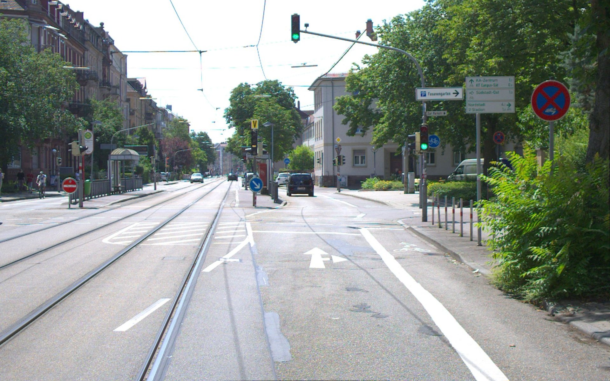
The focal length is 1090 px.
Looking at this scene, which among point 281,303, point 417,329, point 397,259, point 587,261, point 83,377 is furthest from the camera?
point 397,259

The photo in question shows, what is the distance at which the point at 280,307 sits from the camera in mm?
12436

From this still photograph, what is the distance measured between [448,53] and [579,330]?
40.7 meters

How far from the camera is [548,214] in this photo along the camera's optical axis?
14234mm

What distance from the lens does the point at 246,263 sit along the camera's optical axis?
60.2 ft

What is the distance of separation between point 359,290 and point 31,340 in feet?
18.6

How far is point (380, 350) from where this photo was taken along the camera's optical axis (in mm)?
9548

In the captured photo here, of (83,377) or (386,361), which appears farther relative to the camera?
(386,361)

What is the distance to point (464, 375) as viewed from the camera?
27.8 feet

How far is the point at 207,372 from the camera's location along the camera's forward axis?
26.8ft

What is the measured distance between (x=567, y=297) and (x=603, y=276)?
512 millimetres

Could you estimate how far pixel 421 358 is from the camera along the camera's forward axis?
9.22m

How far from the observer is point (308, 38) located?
34.2 meters

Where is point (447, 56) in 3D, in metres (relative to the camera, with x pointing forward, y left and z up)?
(51.30, -6.80, 6.08)

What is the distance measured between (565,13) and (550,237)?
2697 cm

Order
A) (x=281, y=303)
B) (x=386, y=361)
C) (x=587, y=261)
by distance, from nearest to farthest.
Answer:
(x=386, y=361) < (x=281, y=303) < (x=587, y=261)

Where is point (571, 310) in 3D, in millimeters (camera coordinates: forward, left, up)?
(12782, -3156, -1447)

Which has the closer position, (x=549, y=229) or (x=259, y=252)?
(x=549, y=229)

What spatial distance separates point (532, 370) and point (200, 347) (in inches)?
110

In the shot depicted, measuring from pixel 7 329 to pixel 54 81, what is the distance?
70.4m

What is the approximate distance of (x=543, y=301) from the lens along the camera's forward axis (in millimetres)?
13636

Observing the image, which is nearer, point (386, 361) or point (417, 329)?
point (386, 361)

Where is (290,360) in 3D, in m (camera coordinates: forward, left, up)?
(8.85, 0.10, -1.40)
